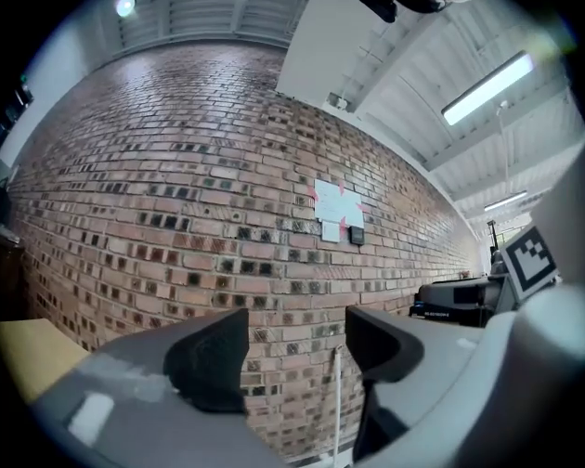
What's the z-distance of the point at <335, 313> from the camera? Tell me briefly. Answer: The distance between the lens and the point at <335, 313> is 52.7 cm.
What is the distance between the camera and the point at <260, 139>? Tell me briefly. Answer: The z-distance from the camera to the point at <260, 139> is 64.4 cm.
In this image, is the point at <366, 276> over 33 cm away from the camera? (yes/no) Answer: Yes.
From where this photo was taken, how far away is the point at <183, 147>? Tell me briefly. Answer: The point at <183, 147> lies at roughly 50.7 cm from the camera.
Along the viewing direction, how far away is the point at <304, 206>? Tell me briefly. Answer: The camera is separated from the point at <304, 206> by 61.2 cm.
